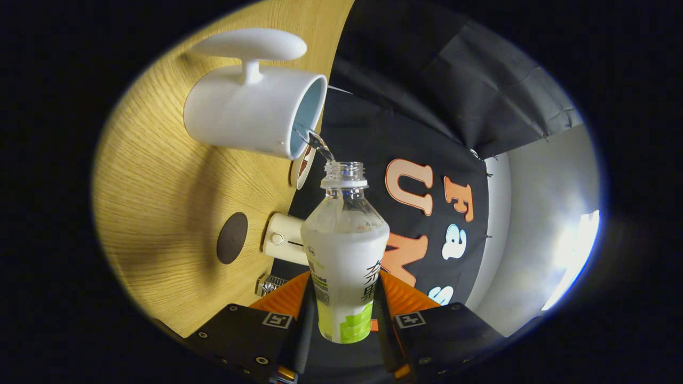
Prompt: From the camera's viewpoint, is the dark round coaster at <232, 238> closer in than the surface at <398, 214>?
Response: yes

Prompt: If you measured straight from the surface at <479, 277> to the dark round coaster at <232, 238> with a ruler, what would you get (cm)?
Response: 152.3 cm

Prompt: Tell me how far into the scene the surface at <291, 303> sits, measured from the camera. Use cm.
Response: 8.6 cm

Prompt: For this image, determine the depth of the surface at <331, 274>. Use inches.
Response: 3.8 in

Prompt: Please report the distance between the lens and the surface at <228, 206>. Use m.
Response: 0.172 m

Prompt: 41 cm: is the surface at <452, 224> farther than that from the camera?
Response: yes

